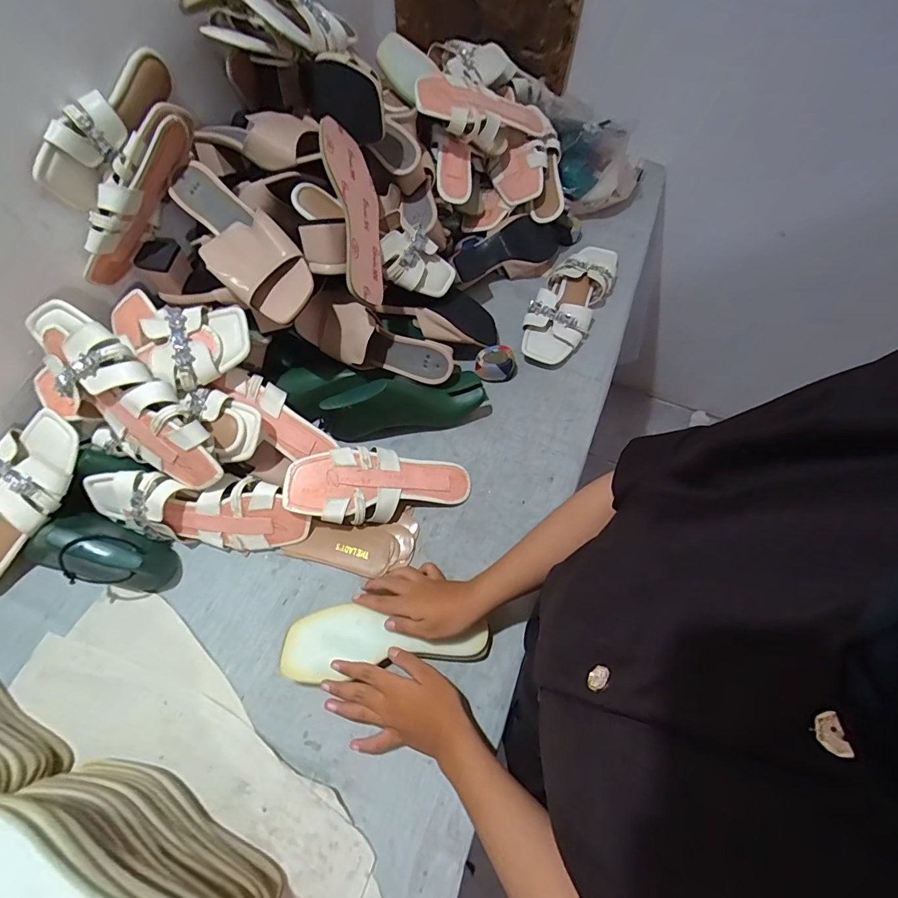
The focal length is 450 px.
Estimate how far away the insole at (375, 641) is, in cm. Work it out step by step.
Edges: (279, 655), (486, 623)
True size: about 24.3 cm
Size in the image = sqrt((486 - 279)^2 + (655 - 623)^2) = 209 px
Distance from the camera = focal length * true size / size in the image = 450 * 24.3 / 209 = 52.3 cm
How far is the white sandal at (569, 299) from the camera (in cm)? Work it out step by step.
Edges: (599, 247), (535, 363)
True size: about 23.3 cm
Size in the image = sqrt((599 - 535)^2 + (363 - 247)^2) = 132 px
Distance from the camera = focal length * true size / size in the image = 450 * 23.3 / 132 = 79.4 cm
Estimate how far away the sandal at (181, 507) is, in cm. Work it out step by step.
Edges: (92, 505), (311, 519)
True size: about 28.8 cm
Size in the image = sqrt((311 - 92)^2 + (519 - 505)^2) = 219 px
Distance from the camera = focal length * true size / size in the image = 450 * 28.8 / 219 = 59.2 cm
